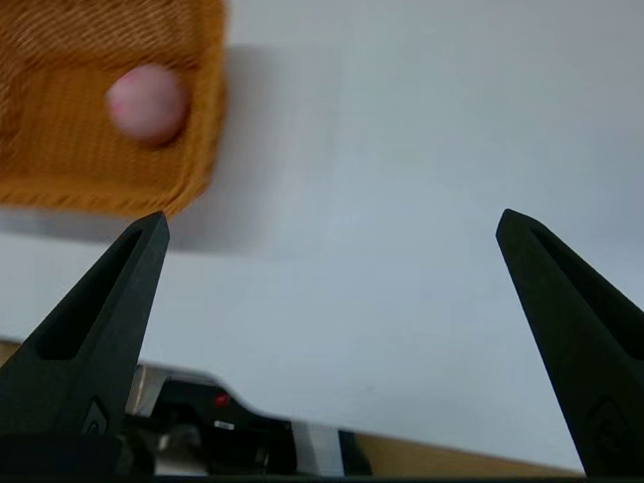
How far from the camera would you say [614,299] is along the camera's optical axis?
0.09 m

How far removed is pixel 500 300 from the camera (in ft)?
1.10

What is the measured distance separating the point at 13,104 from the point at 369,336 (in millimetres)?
424

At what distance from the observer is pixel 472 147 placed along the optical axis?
361 millimetres

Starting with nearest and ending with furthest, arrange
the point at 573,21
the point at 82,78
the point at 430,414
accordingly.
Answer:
the point at 430,414, the point at 573,21, the point at 82,78

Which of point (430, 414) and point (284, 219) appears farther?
point (284, 219)

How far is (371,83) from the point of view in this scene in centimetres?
38.6

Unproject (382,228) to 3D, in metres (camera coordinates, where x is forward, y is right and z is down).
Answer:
(0.361, 0.049, -0.011)

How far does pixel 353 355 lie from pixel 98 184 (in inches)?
11.34

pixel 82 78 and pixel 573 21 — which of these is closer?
pixel 573 21

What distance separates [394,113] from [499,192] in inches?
4.27

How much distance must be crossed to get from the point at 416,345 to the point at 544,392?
0.306ft

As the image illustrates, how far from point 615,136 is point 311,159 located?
0.24m

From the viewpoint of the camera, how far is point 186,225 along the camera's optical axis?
39.2 centimetres

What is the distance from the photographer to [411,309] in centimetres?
34.6

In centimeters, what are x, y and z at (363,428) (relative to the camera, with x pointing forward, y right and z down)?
(33.4, 3.2, 14.4)

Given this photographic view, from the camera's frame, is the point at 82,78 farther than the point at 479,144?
Yes

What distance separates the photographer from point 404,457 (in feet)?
1.07

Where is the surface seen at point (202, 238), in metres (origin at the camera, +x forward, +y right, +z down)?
(0.387, -0.109, -0.003)

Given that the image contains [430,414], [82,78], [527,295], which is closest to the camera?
[527,295]

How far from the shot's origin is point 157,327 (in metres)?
0.38

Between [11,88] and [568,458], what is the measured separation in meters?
0.59

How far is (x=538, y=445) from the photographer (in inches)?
12.34
